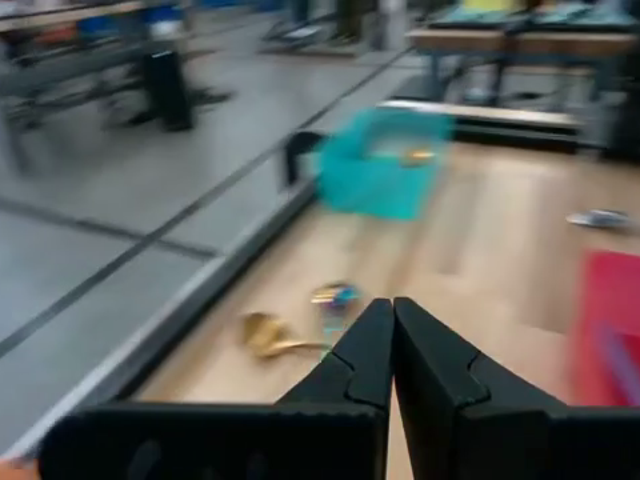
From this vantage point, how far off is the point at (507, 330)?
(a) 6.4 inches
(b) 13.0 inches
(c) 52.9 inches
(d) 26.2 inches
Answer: b
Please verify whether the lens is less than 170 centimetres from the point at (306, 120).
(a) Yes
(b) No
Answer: b
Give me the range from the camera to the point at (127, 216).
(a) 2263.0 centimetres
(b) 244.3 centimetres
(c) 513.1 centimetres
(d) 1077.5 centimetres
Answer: b
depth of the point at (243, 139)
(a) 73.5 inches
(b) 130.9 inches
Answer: b
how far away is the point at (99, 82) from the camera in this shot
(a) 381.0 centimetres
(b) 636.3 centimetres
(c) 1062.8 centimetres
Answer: a
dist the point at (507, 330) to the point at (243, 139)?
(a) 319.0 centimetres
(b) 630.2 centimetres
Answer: a
